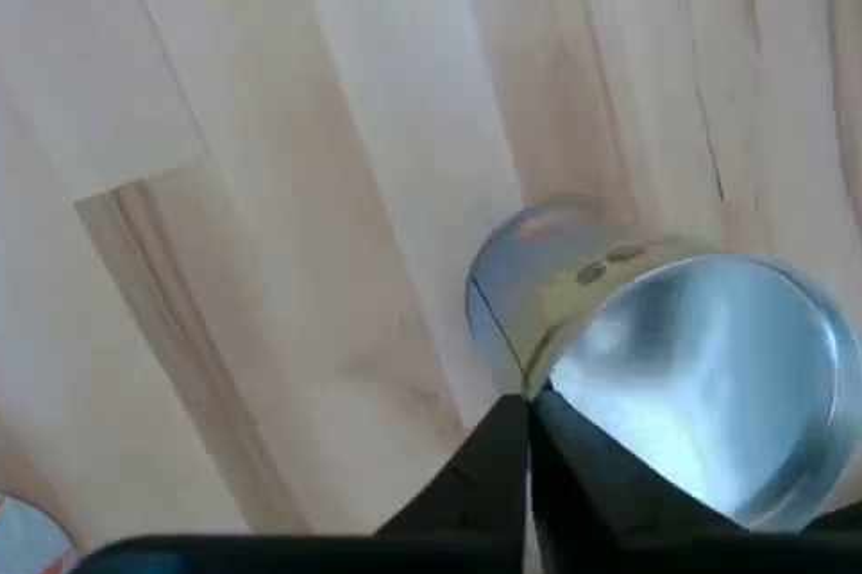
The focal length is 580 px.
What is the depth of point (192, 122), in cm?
17.3
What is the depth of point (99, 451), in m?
0.193
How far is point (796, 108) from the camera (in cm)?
19.4
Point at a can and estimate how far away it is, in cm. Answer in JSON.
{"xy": [691, 344], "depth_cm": 13.6}
